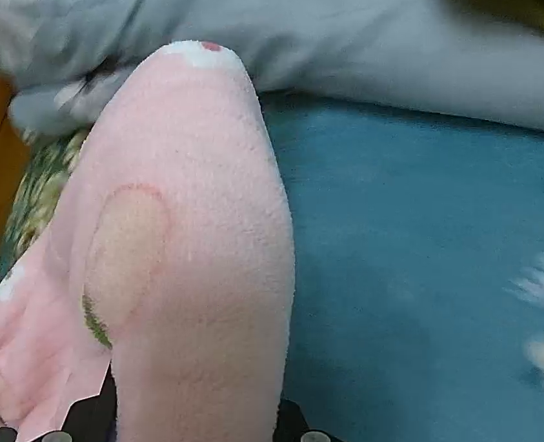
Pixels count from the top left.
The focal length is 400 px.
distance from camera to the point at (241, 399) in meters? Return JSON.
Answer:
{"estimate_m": 0.080}
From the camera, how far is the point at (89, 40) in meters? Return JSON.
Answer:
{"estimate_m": 0.349}
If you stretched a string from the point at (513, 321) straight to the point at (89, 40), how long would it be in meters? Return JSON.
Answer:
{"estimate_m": 0.431}
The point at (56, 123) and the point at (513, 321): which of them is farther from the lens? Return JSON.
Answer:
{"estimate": "point at (56, 123)"}
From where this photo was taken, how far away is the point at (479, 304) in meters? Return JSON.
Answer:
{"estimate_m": 0.208}
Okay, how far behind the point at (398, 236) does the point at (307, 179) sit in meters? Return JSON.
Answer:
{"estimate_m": 0.049}
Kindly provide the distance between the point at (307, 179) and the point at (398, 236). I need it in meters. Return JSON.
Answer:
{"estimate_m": 0.083}
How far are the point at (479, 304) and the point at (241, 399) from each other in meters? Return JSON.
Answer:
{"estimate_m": 0.183}
